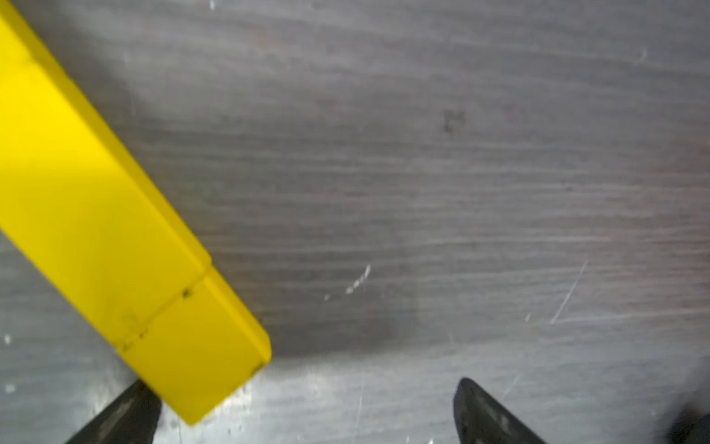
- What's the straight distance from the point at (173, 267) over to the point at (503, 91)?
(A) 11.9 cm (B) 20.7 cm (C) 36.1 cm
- A
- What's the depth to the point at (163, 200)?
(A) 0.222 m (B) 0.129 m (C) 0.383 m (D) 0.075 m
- D
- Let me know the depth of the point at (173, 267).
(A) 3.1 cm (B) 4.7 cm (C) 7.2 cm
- C
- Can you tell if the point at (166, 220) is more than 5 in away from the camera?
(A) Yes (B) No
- B
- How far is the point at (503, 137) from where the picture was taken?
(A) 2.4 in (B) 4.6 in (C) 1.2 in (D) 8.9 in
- B
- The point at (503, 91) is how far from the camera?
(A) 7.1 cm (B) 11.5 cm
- B
